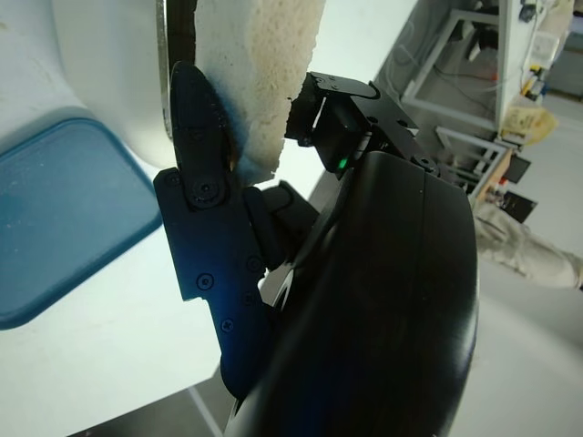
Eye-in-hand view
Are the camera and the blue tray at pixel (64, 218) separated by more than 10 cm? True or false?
true
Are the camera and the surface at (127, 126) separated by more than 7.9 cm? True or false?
true
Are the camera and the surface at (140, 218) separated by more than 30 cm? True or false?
true
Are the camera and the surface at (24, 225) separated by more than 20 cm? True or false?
true
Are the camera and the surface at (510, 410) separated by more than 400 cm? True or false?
false
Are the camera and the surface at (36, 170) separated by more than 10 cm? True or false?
true
